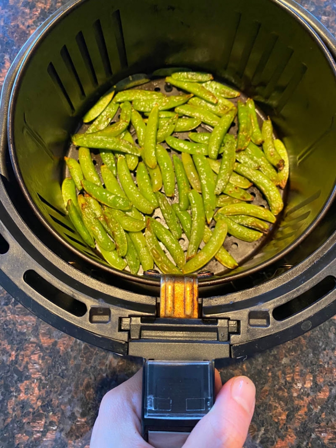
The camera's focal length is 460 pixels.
How far off is the snap pea at (196, 223) from whoever took this picture? (in inches) Format: JSON -> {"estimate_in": 16.2}
the pile of snap peas how wide
(in inches) Format: JSON -> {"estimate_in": 8.2}
Please work out how wide the snap pea at (196, 223) is. (in inches) Format: JSON -> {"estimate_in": 0.4}
